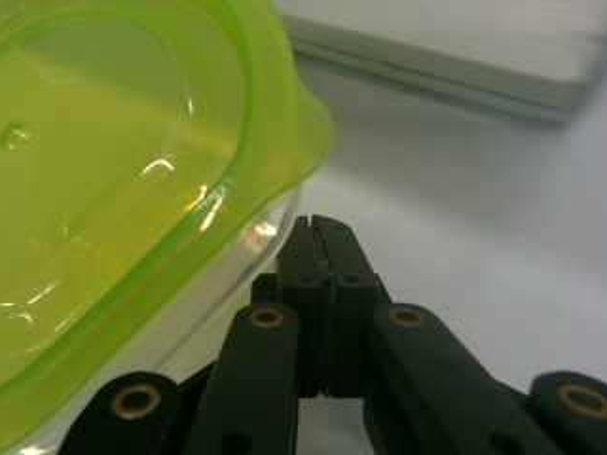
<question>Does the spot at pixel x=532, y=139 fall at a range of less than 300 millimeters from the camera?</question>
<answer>Yes</answer>
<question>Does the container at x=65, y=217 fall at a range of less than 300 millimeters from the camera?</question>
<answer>Yes</answer>
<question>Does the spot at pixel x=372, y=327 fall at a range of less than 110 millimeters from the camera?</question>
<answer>Yes</answer>
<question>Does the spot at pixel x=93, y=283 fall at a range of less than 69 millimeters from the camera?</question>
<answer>No</answer>
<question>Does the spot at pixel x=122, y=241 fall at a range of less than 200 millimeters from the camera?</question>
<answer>Yes</answer>
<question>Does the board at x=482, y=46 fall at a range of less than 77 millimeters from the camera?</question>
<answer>No</answer>
